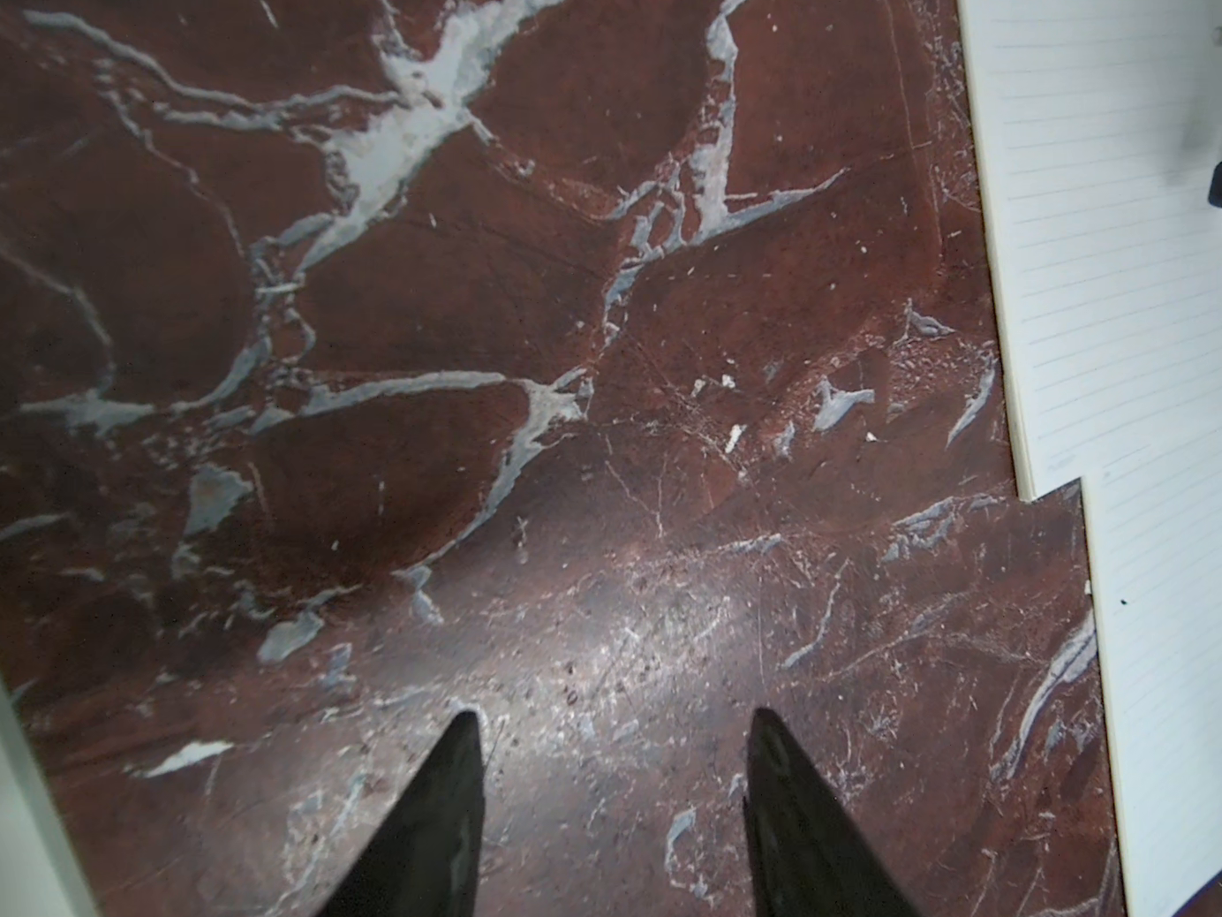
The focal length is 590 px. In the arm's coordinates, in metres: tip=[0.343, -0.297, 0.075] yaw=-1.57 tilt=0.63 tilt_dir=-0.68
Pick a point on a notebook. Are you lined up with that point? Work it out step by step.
Notebook: at (1182, 8)
Where the gripper would land if it went straight down: (518, 617)
Offset right in the picture ≈ 0.278 m
Offset up in the picture ≈ 0.202 m
Picture right, in the arm's axes = (cos(yaw), sin(yaw)) = (cos(-1.57), sin(-1.57)) = (0.001, -1.000)
Picture up, in the arm's axes = (-sin(yaw), cos(yaw)) = (1.000, 0.001)
Move = offset right × picture right + offset up × picture up = 0.278 × (0.001, -1.000) + 0.202 × (1.000, 0.001) = (0.202, -0.278) m
Target = tip + move = (0.343, -0.297) + (0.202, -0.278) = (0.545, -0.575) m
Length of the move = √(0.202² + (-0.278)²) = 0.344 m
Lined up (within 0.02 m)? 0.344 ≥ 0.02, so no
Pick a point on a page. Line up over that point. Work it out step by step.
Page: at (1182, 512)
Where the gripper would land if it went straight down: (518, 617)
Offset right in the picture ≈ 0.292 m
Offset up in the picture ≈ 0.004 m
Picture right, in the arm's axes = (cos(yaw), sin(yaw)) = (cos(-1.57), sin(-1.57)) = (0.001, -1.000)
Picture up, in the arm's axes = (-sin(yaw), cos(yaw)) = (1.000, 0.001)
Move = offset right × picture right + offset up × picture up = 0.292 × (0.001, -1.000) + 0.004 × (1.000, 0.001) = (0.004, -0.292) m
Target = tip + move = (0.343, -0.297) + (0.004, -0.292) = (0.347, -0.589) m
Length of the move = √(0.004² + (-0.292)²) = 0.292 m
Lined up already (within 0.02 m)? 0.292 ≥ 0.02, so no
